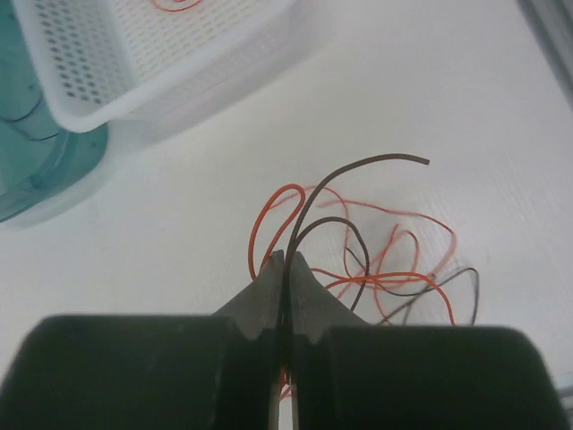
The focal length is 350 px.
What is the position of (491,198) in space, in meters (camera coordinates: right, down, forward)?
(0.189, -0.014, 0.334)

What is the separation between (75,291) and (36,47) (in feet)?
0.928

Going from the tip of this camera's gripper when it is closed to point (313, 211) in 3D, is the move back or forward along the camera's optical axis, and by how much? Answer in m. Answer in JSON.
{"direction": "forward", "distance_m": 0.226}

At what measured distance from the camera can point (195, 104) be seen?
0.419 metres

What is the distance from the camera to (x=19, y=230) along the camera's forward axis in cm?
47.5

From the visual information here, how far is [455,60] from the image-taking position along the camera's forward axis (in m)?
0.352

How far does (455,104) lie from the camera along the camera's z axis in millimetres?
349

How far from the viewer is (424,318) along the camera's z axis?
13.41 inches

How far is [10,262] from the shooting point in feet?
1.555

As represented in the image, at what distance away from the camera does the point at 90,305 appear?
43.7 cm

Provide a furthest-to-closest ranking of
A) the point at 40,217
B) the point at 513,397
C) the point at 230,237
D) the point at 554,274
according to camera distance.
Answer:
1. the point at 40,217
2. the point at 230,237
3. the point at 554,274
4. the point at 513,397

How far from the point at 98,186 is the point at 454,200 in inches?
16.49

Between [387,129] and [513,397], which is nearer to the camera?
[513,397]

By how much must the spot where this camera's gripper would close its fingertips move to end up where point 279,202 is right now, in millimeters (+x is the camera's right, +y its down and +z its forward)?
(-11, -29, 236)

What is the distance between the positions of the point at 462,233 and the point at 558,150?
111 millimetres

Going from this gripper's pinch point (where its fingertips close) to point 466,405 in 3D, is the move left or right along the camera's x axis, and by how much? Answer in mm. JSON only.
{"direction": "right", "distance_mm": 16}

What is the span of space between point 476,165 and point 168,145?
340 millimetres

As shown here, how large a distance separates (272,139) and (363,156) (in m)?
0.102

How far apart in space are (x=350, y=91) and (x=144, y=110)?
220mm

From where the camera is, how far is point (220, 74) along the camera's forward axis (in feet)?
1.233

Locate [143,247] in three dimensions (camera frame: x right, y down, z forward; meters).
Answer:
(-0.180, 0.042, 0.424)

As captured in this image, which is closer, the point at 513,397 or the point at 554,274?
the point at 513,397

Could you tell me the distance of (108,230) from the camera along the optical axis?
1.438 feet

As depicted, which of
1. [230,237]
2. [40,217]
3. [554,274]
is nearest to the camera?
[554,274]

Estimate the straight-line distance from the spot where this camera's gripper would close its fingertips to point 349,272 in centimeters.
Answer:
22.4

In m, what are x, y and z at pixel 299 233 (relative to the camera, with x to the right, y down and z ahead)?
(0.008, 0.021, 0.376)

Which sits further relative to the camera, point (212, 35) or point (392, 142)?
point (212, 35)
